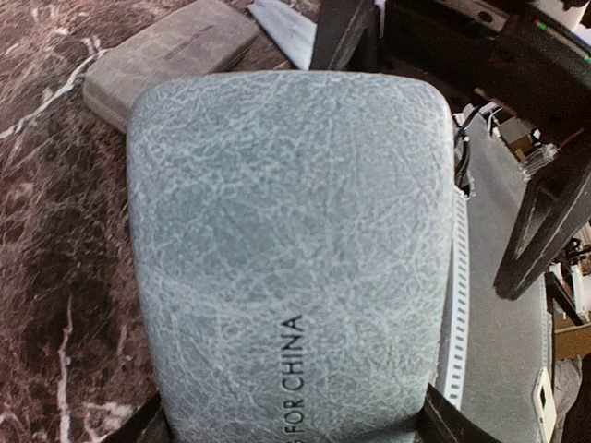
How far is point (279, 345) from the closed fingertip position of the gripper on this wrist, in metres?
0.045

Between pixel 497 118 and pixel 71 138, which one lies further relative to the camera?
pixel 497 118

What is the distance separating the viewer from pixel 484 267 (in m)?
0.377

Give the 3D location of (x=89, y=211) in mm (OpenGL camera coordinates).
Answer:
(-121, 7, -167)

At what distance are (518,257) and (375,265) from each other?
3.22 inches

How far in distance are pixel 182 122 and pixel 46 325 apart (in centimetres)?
15.8

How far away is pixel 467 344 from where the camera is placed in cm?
30.5

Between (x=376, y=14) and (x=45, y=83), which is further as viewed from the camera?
(x=45, y=83)

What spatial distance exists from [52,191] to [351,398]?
0.635 ft

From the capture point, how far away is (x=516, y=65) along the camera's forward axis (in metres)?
0.092

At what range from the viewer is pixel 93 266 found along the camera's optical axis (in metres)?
0.159

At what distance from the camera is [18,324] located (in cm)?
12.4

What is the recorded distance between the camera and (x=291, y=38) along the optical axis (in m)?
0.327

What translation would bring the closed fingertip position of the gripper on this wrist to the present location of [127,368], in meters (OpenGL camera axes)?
(-0.092, -0.028, -0.057)

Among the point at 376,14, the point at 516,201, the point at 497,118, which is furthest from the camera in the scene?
the point at 497,118

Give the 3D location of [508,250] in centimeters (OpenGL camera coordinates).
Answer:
(9.2, -1.1, -10.9)

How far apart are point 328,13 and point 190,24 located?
0.558 ft

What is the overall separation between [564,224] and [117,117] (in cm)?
23.7

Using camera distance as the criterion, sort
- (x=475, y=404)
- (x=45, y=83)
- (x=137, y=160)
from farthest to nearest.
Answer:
(x=475, y=404) > (x=45, y=83) > (x=137, y=160)

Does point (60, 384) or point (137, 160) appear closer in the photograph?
point (137, 160)

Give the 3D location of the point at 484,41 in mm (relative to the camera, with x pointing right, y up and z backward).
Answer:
(81, 74, -98)

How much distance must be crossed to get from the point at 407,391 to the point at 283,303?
3.8cm

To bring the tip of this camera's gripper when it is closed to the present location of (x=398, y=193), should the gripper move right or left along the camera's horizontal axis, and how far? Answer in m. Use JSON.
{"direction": "right", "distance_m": 0.018}

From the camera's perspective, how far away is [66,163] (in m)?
0.166

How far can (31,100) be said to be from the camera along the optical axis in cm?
16.2

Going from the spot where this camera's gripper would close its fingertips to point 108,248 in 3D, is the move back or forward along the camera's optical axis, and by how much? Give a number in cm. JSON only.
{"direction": "forward", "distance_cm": 7.4}

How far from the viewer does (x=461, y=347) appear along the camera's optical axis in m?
0.297
